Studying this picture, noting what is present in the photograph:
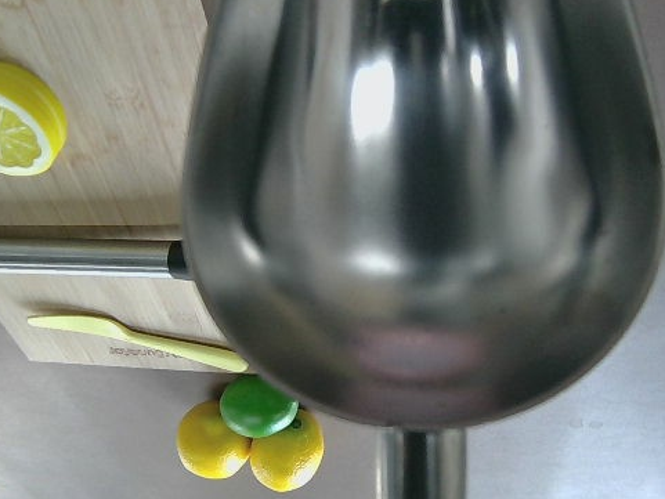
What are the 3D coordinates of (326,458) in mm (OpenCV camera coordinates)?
(-5, 210, 641)

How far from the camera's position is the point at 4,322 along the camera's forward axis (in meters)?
0.522

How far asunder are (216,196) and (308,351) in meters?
0.040

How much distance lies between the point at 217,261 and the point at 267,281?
1.4 centimetres

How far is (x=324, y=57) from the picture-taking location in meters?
0.137

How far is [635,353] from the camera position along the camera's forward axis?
0.456 m

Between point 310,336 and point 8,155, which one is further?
point 8,155

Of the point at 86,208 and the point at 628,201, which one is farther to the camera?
the point at 86,208

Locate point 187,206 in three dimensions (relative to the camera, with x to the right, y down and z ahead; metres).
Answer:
(-0.034, -0.010, 0.151)

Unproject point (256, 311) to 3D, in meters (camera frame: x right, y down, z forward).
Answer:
(-0.017, 0.014, 0.141)

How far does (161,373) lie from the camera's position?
573 millimetres

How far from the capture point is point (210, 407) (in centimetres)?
56.6

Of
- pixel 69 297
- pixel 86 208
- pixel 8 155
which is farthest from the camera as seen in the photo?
pixel 69 297

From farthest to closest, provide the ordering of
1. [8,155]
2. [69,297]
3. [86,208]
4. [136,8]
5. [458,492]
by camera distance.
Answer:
[69,297], [86,208], [8,155], [136,8], [458,492]

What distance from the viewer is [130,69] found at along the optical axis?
33.7 cm

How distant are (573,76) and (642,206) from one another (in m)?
0.045

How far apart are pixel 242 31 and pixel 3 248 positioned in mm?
347

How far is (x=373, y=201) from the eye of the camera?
0.131 meters

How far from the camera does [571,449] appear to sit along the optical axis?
0.561 meters

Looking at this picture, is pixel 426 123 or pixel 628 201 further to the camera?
pixel 628 201

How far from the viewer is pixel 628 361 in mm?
464

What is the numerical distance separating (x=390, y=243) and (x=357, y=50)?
0.138 ft

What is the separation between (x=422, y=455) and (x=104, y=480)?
0.745 metres
